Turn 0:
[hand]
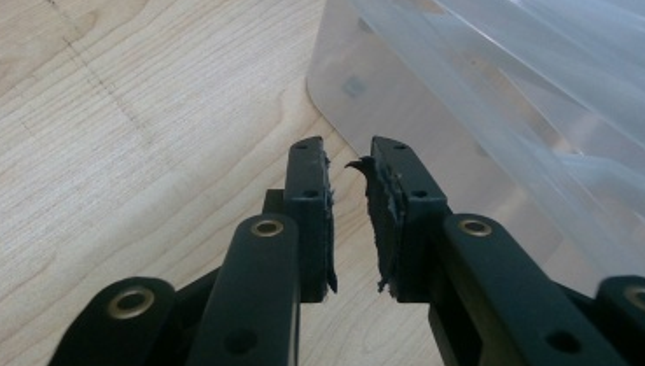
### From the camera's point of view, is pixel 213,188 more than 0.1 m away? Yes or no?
yes

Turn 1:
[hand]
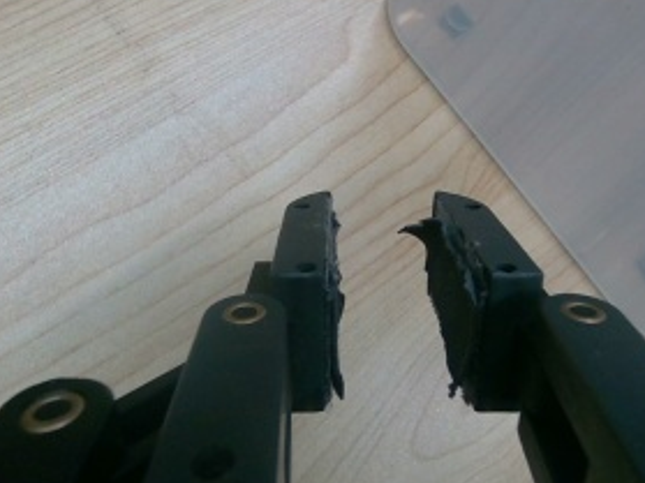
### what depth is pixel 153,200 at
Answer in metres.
0.155 m

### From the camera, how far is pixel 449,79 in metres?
0.180 m

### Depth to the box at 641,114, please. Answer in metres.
0.196 m

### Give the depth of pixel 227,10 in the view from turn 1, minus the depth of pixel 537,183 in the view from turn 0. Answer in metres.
0.060 m

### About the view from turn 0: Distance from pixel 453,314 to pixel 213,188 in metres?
0.144 m

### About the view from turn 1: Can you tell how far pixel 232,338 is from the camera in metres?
0.071 m

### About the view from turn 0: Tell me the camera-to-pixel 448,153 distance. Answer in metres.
0.222 m

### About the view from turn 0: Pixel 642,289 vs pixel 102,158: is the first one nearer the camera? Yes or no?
yes

